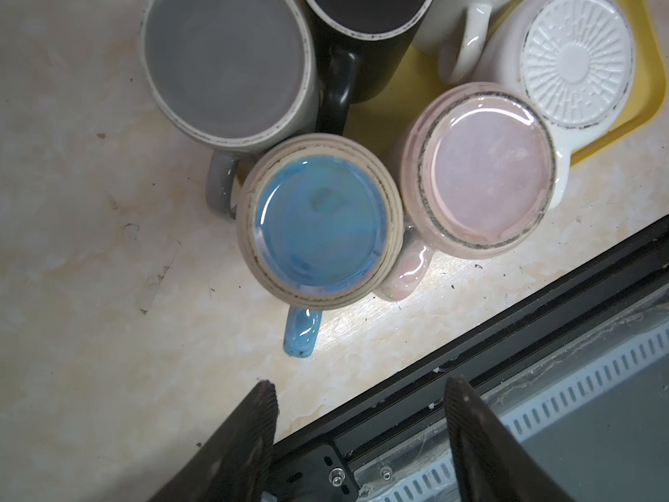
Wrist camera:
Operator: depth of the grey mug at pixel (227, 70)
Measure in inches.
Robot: approximately 5.1 inches
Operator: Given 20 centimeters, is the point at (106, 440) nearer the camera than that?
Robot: no
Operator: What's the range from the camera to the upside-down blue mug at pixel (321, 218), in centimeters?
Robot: approximately 14.0 centimeters
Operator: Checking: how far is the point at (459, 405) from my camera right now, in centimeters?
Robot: approximately 8.6 centimeters
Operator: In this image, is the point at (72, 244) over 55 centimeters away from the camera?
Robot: no
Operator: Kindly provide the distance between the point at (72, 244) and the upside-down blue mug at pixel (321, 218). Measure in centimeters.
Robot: approximately 24.1 centimeters
